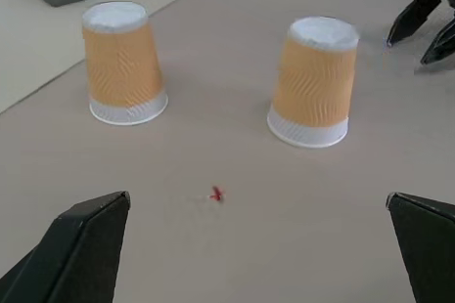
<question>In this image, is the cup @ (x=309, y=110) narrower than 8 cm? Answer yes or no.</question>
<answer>Yes</answer>
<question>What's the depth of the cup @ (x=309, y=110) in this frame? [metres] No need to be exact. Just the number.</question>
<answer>0.31</answer>
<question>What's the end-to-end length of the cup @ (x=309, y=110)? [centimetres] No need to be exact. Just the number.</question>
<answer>10</answer>
